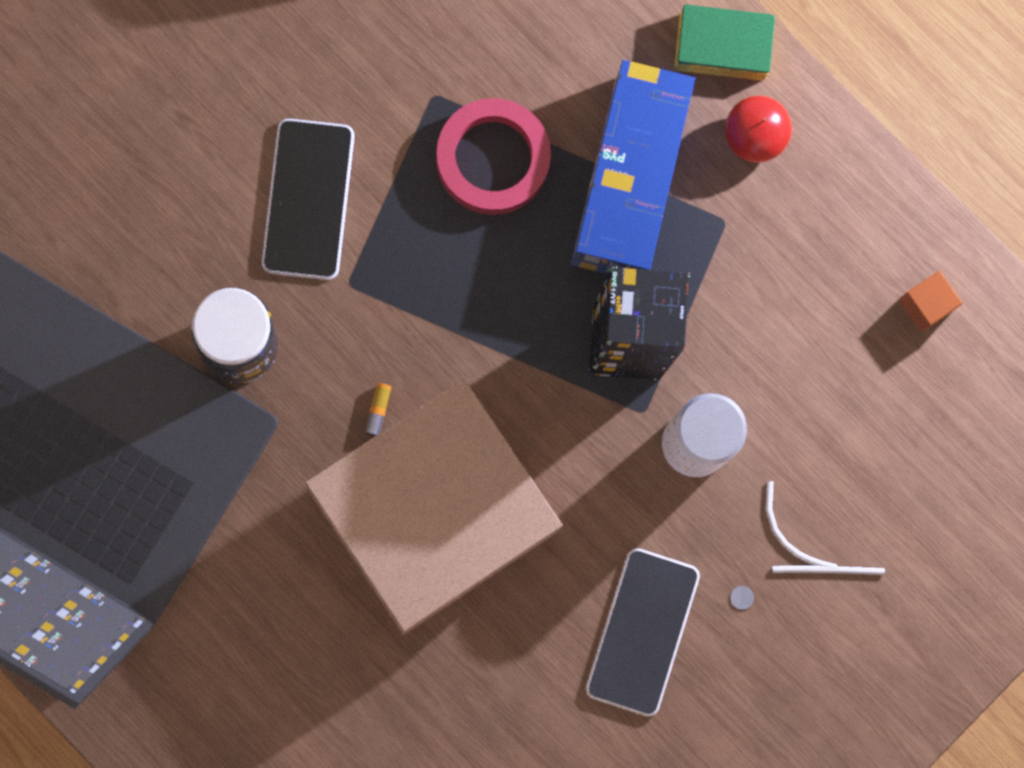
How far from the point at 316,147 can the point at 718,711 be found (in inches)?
26.47

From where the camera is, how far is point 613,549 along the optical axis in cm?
230.9

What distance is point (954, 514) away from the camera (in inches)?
91.76

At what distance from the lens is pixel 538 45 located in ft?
7.797

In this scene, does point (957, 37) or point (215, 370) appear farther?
point (957, 37)

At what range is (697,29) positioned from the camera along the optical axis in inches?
92.64

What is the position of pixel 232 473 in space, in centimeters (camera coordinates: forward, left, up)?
(228.9, 26.8, -8.6)

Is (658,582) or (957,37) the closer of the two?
(658,582)

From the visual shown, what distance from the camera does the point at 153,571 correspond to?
227.2 cm

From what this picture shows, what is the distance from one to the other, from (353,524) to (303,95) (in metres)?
0.444

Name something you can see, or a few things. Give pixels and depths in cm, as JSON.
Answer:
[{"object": "phone", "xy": [642, 632], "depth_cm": 229.1}, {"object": "cube", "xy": [930, 301], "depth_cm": 231.9}]

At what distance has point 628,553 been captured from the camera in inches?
90.71

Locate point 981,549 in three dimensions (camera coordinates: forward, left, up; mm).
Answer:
(2327, -457, -161)

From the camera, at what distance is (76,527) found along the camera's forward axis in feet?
7.460

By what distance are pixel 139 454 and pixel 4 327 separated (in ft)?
0.589

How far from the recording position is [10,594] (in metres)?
2.168

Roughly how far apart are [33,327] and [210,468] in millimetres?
219

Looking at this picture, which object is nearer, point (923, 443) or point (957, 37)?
point (923, 443)
